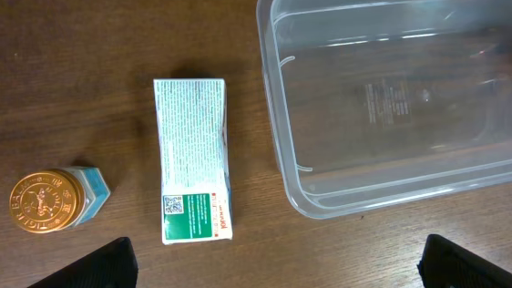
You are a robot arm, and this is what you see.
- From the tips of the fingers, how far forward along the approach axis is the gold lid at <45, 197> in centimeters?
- I'd say 7.7 cm.
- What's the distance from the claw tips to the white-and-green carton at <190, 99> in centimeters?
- 15.2 cm.
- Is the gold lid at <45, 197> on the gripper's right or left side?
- Left for the gold lid at <45, 197>.
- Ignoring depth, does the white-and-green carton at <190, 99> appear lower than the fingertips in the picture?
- No.
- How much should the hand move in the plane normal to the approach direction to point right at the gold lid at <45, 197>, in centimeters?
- The gripper should go 14.5 cm left and 3.5 cm down.
